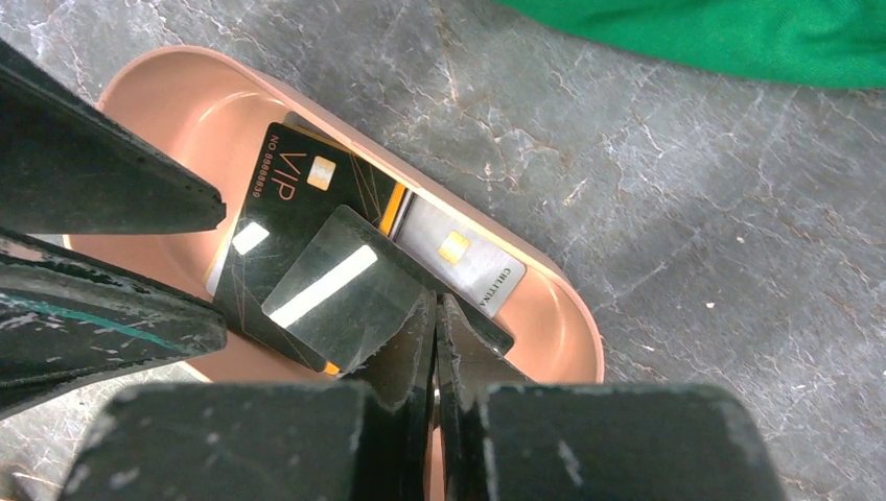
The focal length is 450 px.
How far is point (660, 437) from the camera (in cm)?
3.1
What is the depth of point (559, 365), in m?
0.171
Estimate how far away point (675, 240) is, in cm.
16.5
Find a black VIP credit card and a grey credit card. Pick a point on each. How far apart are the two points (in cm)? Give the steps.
Black VIP credit card: at (311, 177), depth ~ 16.8 cm
Grey credit card: at (463, 258), depth ~ 17.3 cm
Offset across the image ~ 6.4 cm
Depth offset = 17.3 - 16.8 = 0.5 cm
Straight-line distance = sqrt(offset across the image**2 + depth offset**2) = sqrt(6.4**2 + 0.5**2) = 6.4 cm
